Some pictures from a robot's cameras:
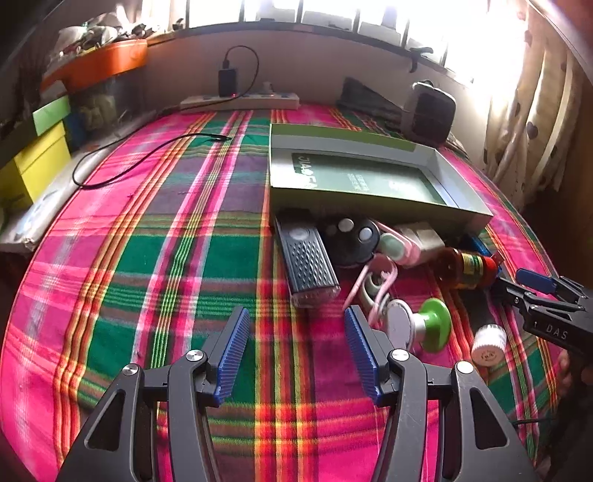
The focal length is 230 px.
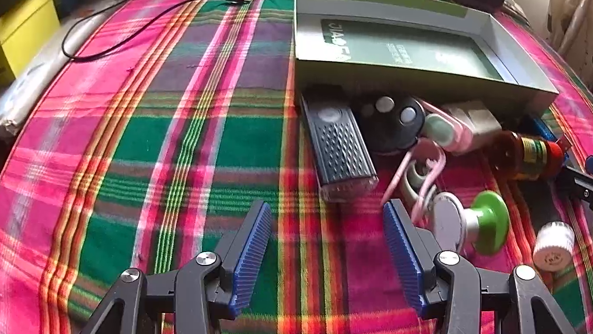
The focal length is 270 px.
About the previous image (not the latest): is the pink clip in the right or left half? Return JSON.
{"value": "right"}
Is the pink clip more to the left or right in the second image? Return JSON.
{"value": "right"}
